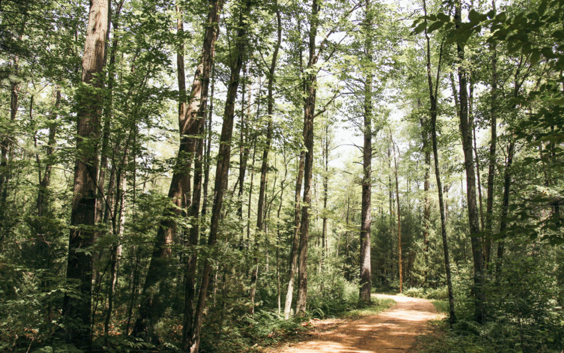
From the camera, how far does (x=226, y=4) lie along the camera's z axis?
8.25m

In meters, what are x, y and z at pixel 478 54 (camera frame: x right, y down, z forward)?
(6.60, -4.11, 10.77)

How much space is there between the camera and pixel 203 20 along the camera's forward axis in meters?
8.70

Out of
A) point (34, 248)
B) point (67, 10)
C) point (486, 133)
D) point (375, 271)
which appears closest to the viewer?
point (34, 248)

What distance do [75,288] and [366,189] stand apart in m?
11.6

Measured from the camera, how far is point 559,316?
6241 mm

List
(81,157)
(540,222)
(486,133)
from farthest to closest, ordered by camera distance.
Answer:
(486,133)
(81,157)
(540,222)

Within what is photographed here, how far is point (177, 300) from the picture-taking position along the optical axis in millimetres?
7882

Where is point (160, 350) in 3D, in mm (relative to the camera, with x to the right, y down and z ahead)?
(-2472, 3534, 7065)

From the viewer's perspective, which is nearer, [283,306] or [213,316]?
[213,316]

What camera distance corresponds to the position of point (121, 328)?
7987 millimetres

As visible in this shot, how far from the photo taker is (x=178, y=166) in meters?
7.20

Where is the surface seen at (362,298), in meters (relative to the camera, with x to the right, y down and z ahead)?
(3.69, 5.51, 15.09)

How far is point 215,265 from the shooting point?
7.34 m

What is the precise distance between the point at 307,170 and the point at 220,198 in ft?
18.5

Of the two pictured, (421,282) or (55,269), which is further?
(421,282)

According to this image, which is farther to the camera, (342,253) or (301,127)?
(342,253)

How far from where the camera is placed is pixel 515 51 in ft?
7.04

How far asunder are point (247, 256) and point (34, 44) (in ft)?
32.4

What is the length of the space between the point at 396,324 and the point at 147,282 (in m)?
7.95

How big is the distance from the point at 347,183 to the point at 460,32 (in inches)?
982

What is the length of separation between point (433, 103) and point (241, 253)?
7639 mm

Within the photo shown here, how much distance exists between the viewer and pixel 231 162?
35.6ft
